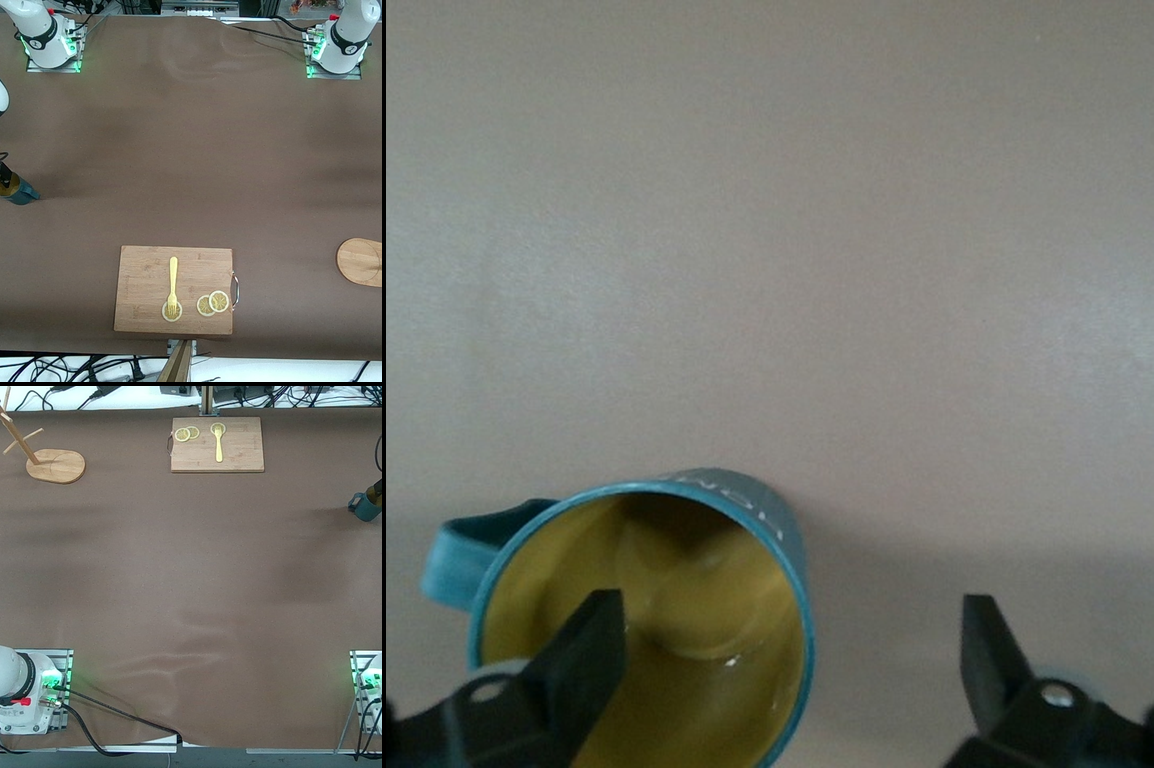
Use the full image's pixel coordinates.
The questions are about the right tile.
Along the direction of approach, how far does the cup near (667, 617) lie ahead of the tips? About 67 mm, forward only.
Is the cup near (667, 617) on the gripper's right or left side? Hmm, left.
